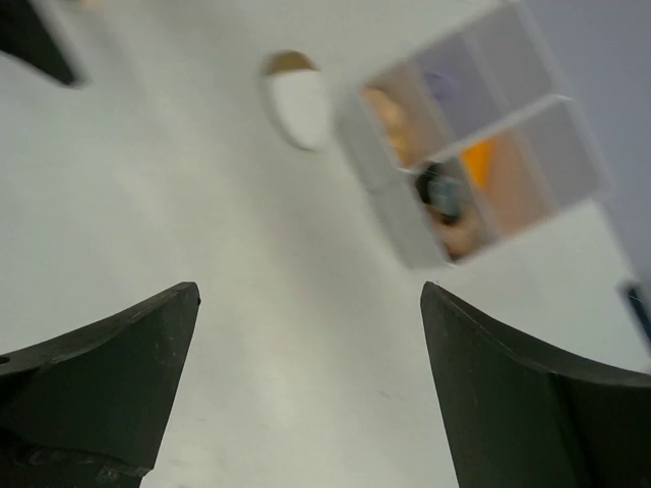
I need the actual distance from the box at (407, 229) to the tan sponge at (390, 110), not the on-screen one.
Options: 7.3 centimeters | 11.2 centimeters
11.2 centimeters
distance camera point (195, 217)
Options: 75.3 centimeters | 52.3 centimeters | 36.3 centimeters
36.3 centimeters
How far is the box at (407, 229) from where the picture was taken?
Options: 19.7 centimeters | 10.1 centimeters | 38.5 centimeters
38.5 centimeters
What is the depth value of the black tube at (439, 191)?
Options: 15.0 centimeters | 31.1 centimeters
31.1 centimeters
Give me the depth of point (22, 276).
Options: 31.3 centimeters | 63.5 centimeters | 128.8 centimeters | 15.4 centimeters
31.3 centimeters
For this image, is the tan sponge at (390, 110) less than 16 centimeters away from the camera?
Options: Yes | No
No
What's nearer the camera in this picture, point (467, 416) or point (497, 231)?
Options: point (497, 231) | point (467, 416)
point (467, 416)
